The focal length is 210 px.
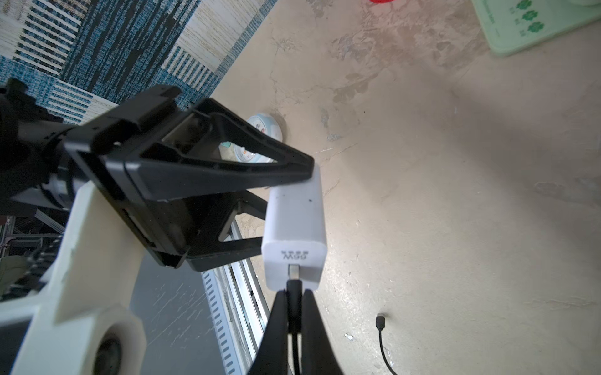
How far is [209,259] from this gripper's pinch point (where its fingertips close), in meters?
0.07

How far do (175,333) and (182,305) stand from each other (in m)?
0.06

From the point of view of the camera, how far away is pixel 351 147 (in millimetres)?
325

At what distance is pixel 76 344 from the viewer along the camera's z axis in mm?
63

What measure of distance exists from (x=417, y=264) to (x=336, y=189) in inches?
5.44

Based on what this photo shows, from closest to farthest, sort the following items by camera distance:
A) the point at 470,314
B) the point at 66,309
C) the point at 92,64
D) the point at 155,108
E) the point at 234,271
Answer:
1. the point at 66,309
2. the point at 155,108
3. the point at 470,314
4. the point at 234,271
5. the point at 92,64

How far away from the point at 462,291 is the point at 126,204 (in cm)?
30.5

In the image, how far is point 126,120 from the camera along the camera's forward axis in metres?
0.10

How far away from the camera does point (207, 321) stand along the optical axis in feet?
1.39

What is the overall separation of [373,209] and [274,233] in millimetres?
231

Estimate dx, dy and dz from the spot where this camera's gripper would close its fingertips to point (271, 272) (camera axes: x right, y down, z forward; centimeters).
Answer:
(-1.3, -1.2, 0.6)

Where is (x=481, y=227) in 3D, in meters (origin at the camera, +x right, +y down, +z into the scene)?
(0.198, 0.042, 0.227)

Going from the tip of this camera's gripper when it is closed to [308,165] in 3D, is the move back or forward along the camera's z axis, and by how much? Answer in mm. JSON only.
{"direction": "forward", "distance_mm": 20}

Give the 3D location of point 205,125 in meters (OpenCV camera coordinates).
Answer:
(-0.054, -0.034, 0.126)

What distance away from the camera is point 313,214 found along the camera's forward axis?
9.8 centimetres

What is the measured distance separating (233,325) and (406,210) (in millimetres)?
350

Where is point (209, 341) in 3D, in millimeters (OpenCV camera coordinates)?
(-169, 282, 410)

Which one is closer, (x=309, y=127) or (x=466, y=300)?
(x=466, y=300)

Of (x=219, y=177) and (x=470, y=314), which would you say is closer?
(x=219, y=177)

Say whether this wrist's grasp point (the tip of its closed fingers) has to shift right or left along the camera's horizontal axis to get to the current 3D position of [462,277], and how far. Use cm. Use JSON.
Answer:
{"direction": "right", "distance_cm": 17.8}

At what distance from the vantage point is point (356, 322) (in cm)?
27.8

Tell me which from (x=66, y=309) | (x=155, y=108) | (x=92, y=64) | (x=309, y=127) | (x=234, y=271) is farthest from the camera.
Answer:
(x=92, y=64)

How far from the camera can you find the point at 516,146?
0.732 ft

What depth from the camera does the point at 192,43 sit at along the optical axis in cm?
53.3

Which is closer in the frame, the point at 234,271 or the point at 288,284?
the point at 288,284

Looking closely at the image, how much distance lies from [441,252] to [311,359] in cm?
24.3

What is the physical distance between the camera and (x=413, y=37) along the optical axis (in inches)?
11.95
